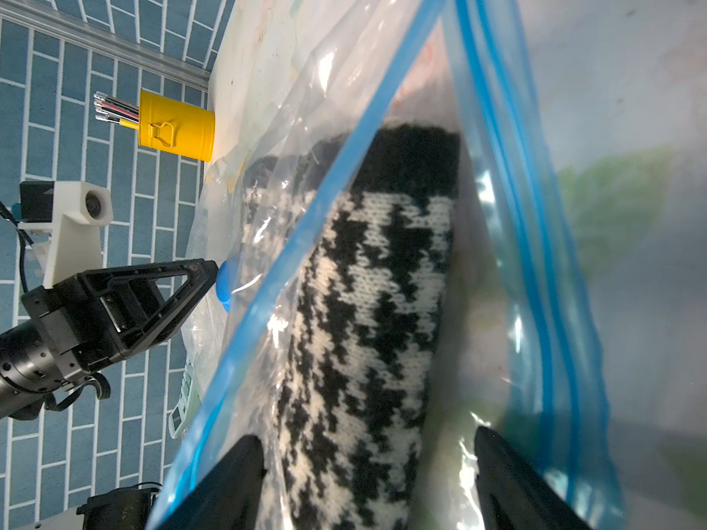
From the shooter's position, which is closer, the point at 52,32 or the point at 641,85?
the point at 641,85

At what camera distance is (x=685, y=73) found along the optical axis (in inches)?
2.50

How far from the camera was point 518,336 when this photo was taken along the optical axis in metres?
0.09

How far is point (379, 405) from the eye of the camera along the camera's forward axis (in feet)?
0.29

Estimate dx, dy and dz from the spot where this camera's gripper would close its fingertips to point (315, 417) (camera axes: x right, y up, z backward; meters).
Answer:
(-0.014, 0.006, -0.003)

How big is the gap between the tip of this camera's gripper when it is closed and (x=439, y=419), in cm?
3.5

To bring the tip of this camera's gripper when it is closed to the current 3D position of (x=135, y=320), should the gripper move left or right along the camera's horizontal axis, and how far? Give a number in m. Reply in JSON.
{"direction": "left", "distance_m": 0.164}

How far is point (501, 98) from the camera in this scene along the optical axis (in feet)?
0.32

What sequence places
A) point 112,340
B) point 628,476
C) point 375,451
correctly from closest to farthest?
point 628,476
point 375,451
point 112,340

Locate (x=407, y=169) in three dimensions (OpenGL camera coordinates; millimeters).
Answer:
(16, 26, -87)

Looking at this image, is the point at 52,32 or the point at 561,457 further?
the point at 52,32

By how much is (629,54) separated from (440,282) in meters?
0.07

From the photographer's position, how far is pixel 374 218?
8.9 cm

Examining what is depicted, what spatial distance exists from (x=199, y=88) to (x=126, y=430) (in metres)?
0.75

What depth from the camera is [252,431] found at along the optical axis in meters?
0.18

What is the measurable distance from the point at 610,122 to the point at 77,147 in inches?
32.86

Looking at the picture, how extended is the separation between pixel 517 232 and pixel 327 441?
85 mm

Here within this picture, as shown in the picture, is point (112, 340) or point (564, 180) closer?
point (564, 180)

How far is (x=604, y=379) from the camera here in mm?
71

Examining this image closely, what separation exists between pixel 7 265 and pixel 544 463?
830mm

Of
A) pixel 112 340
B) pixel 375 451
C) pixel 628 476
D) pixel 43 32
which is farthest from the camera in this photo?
pixel 43 32

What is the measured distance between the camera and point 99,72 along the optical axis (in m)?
0.63

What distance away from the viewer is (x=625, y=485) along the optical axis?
0.07 metres

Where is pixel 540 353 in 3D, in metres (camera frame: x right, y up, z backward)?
(0.053, -0.024, -0.083)

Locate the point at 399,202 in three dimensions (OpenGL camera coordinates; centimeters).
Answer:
(1.4, 1.7, -8.7)

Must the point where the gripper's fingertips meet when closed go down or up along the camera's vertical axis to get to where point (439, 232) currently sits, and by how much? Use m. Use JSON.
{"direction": "up", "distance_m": 0.062}

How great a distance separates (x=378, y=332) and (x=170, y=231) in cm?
75.3
